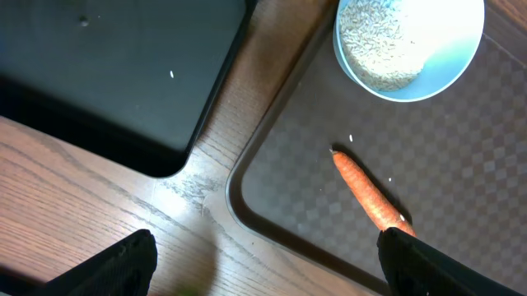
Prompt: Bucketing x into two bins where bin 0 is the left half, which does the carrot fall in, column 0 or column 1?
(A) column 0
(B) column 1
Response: B

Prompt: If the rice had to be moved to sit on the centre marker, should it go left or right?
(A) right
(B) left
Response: B

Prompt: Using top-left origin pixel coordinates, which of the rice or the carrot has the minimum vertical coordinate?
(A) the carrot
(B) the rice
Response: B

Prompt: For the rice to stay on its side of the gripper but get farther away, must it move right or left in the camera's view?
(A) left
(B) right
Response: B

